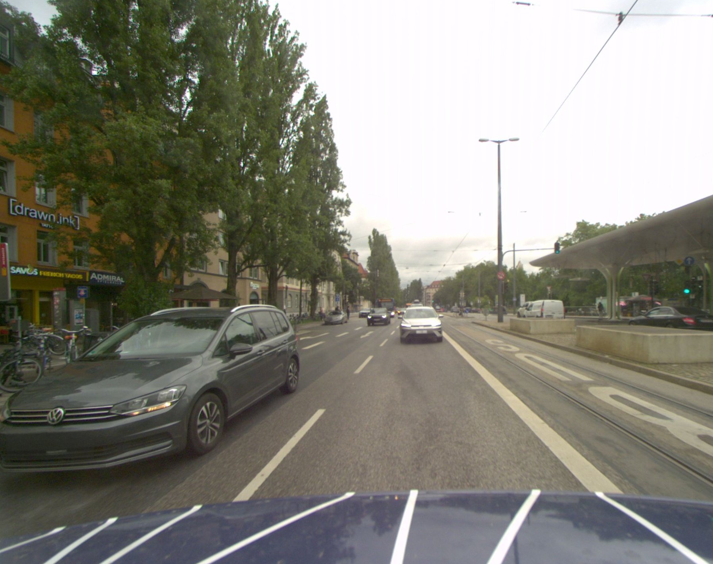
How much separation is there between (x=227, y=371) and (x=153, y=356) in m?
1.76

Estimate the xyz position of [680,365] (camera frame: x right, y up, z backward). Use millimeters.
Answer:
(6978, -1768, -6626)

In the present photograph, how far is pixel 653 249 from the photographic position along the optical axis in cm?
2826

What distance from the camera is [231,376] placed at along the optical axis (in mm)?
4814

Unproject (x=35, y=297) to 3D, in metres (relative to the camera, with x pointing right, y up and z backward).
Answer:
(-16.89, -0.99, -22.58)

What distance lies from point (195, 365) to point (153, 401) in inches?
29.8

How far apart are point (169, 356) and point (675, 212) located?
22.9m

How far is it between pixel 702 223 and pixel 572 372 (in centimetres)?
2578

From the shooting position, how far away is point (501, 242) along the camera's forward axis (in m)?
26.5

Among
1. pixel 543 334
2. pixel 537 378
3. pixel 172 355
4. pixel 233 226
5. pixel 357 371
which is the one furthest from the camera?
pixel 233 226

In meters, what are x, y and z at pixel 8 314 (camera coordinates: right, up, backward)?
(-19.21, -1.99, -23.87)

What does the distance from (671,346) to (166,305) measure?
68.3ft

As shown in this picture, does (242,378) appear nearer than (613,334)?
Yes

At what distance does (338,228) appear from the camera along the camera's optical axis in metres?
44.1

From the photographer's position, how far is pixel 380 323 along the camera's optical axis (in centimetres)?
3061

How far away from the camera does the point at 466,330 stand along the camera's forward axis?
807 inches

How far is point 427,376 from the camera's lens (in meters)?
8.12

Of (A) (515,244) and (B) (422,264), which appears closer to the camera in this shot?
(A) (515,244)

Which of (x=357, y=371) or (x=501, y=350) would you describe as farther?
(x=501, y=350)

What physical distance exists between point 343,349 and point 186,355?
31.1 ft

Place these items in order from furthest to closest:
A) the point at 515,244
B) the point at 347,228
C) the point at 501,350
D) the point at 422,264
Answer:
1. the point at 422,264
2. the point at 515,244
3. the point at 347,228
4. the point at 501,350

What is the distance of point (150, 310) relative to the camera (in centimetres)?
1934

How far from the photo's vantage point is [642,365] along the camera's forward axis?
701 centimetres
